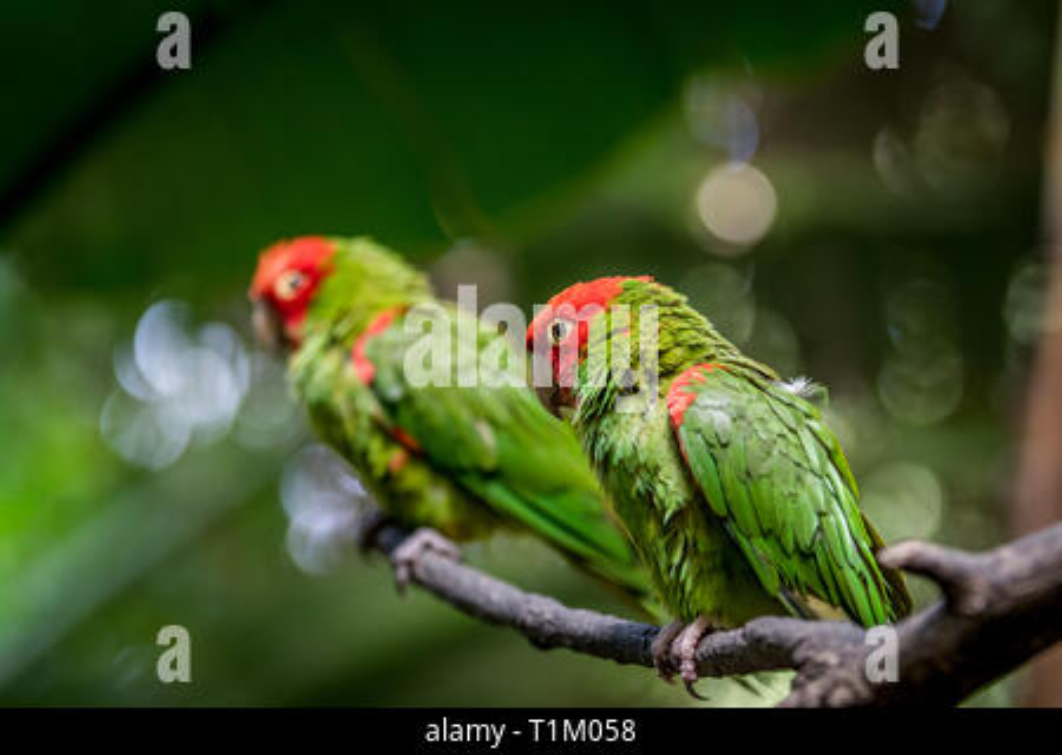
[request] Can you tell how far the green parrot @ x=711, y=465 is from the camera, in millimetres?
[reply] 684 millimetres
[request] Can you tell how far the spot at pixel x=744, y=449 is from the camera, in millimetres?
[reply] 680 millimetres
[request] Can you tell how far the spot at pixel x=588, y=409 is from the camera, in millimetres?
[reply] 690 millimetres
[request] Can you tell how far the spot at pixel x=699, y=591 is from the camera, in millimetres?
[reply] 732 millimetres
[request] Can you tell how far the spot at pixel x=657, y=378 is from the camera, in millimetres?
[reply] 694 millimetres
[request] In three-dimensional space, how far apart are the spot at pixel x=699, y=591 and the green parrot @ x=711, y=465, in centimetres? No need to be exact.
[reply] 8 centimetres
